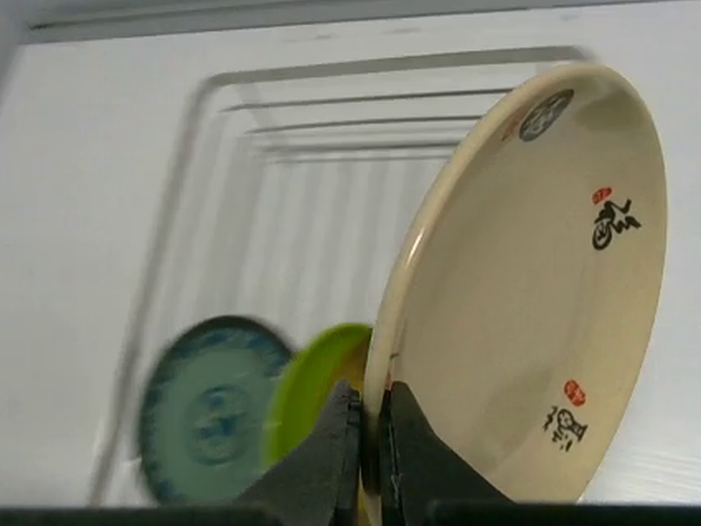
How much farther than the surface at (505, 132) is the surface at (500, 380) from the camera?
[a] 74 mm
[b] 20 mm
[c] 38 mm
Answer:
c
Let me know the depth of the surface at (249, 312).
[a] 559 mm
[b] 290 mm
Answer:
a
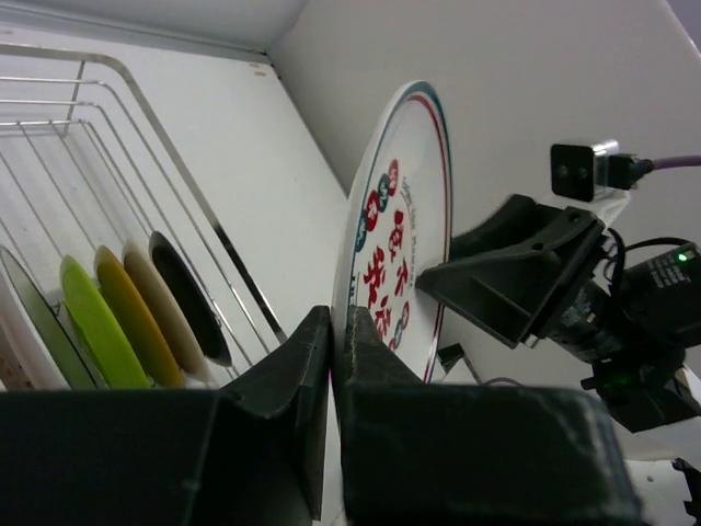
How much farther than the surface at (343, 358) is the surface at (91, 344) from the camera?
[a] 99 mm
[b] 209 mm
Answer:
b
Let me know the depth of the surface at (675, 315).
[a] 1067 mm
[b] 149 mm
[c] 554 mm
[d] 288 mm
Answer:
d
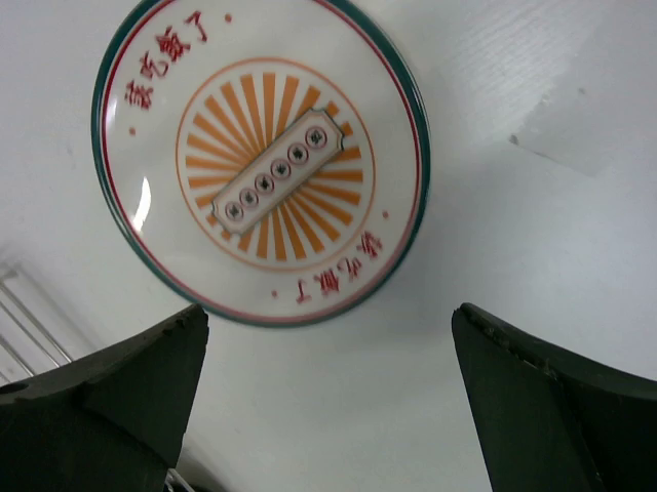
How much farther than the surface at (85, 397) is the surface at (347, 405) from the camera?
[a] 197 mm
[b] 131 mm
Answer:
a
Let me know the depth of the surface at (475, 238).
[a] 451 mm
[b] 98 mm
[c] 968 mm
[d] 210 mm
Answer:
d
